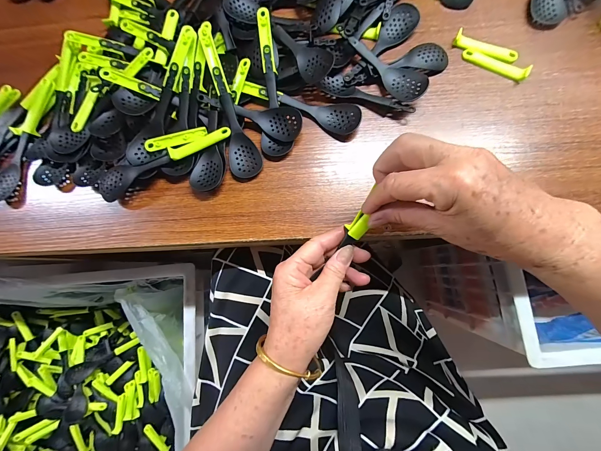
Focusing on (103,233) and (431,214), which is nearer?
(431,214)

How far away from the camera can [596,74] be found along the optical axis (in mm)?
318

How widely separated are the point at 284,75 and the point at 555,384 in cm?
128.0

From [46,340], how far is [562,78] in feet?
3.54

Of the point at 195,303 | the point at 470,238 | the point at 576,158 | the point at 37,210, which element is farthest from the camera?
the point at 195,303

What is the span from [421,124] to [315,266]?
216 millimetres

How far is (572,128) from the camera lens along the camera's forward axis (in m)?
0.31

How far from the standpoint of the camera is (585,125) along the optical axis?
307 mm

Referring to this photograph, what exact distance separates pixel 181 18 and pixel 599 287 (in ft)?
1.66

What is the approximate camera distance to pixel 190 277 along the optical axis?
0.53m

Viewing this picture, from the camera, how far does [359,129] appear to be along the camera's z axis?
1.093 ft

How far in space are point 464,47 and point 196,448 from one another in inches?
21.04

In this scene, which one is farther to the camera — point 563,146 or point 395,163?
point 563,146

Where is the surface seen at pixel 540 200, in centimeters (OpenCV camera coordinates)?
(16.8, -1.8, 18.9)

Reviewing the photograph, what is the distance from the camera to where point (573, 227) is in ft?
0.61

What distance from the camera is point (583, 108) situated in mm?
310

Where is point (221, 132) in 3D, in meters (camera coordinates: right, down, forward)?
(-0.097, -0.115, 0.329)

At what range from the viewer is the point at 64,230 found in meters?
0.34

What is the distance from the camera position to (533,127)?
0.31m

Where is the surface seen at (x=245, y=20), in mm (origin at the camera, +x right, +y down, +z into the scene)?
(-74, -276, 360)

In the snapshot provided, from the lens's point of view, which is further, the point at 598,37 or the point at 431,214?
the point at 598,37

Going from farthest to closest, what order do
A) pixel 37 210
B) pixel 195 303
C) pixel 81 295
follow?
pixel 81 295, pixel 195 303, pixel 37 210

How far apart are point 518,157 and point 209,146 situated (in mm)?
363
